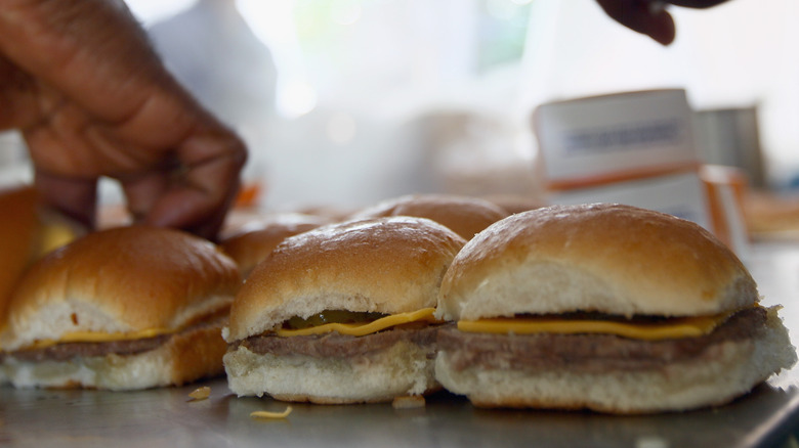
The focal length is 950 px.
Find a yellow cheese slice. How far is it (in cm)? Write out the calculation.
Position in the image: (597, 326)
Edge pixels: (458, 326), (728, 316)
Apparent size = sqrt((728 - 458)^2 + (326 - 316)^2) = 270 px
Physical size: about 5.5 cm
Depth = focal length * physical size / apparent size = 950 * 5.5 / 270 = 19.4 cm
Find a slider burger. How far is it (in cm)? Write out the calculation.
Position in the image: (604, 315)
Edge pixels: (438, 306), (786, 330)
Apparent size = sqrt((786 - 438)^2 + (330 - 306)^2) = 349 px
Physical size: about 7.2 cm
Depth = focal length * physical size / apparent size = 950 * 7.2 / 349 = 19.6 cm
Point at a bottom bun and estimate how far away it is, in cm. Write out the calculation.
Position in the image: (629, 384)
Edge pixels: (445, 387), (795, 359)
Apparent size = sqrt((795 - 445)^2 + (387 - 359)^2) = 351 px
Physical size: about 7.2 cm
Depth = focal length * physical size / apparent size = 950 * 7.2 / 351 = 19.5 cm
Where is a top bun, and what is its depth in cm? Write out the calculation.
Position in the image: (593, 265)
Edge pixels: (449, 271), (744, 268)
Apparent size = sqrt((744 - 449)^2 + (271 - 268)^2) = 295 px
Physical size: about 6.2 cm
Depth = focal length * physical size / apparent size = 950 * 6.2 / 295 = 20.0 cm
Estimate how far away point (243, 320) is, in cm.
23.6
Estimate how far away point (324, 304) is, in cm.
22.6
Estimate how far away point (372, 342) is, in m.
0.220
